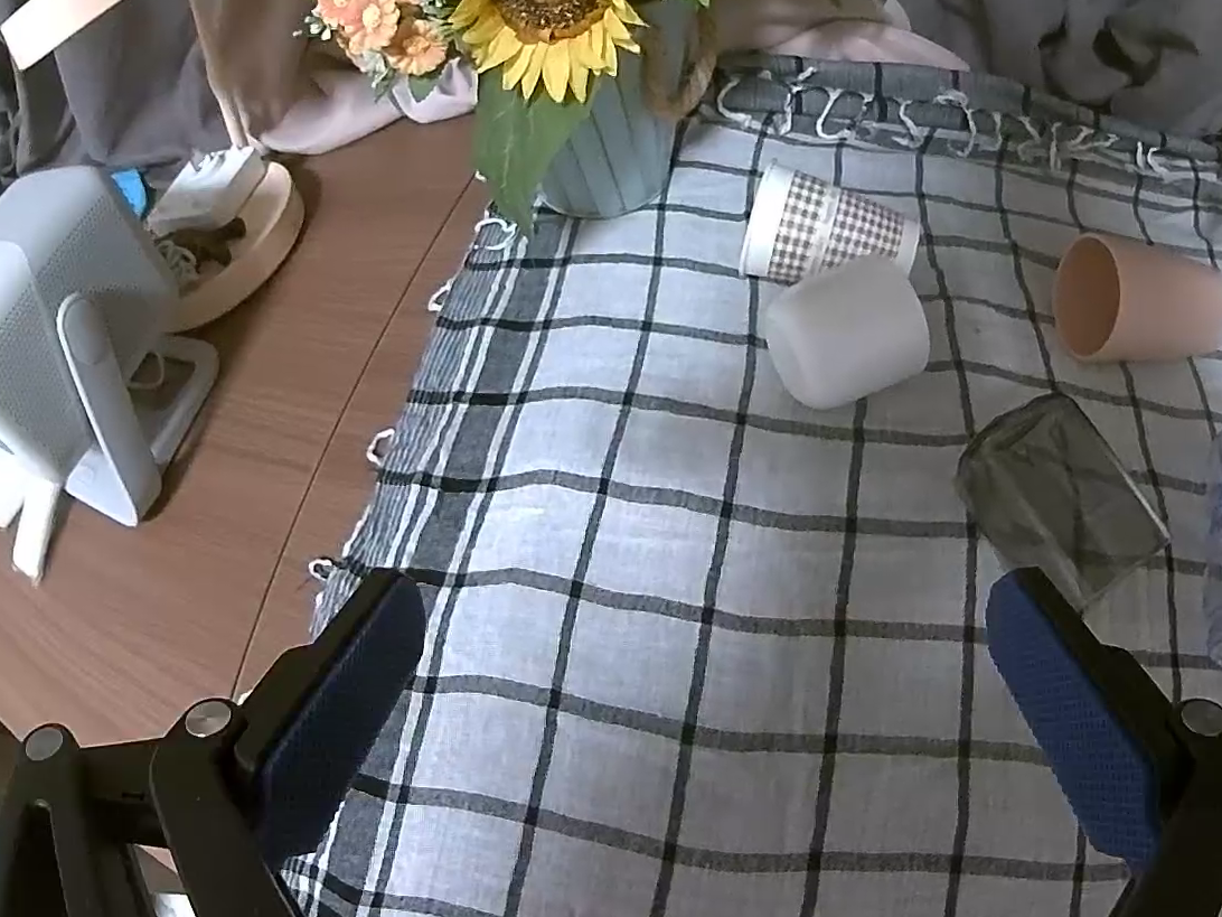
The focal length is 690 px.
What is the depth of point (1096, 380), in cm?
36.5
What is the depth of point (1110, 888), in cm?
19.9
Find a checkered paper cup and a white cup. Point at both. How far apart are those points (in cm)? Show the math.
Checkered paper cup: at (809, 226), depth ≈ 36.7 cm
White cup: at (846, 333), depth ≈ 32.1 cm
Offset in the image plane ≈ 6.2 cm
Depth offset = 36.7 − 32.1 = 4.6 cm
Straight-line distance = √(offset in the image plane² + depth offset²) = √(6.2² + 4.6²) = 7.7 cm
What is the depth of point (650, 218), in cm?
45.5
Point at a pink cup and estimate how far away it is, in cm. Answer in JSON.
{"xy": [1126, 298], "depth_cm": 32.3}
